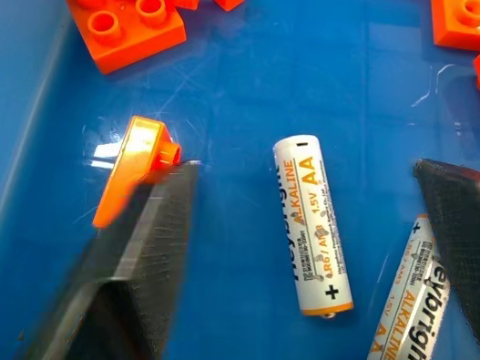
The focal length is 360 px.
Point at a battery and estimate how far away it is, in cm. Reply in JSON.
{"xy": [311, 222], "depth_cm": 10.1}
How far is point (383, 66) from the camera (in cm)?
13.7
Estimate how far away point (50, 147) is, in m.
0.112
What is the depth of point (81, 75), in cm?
12.3
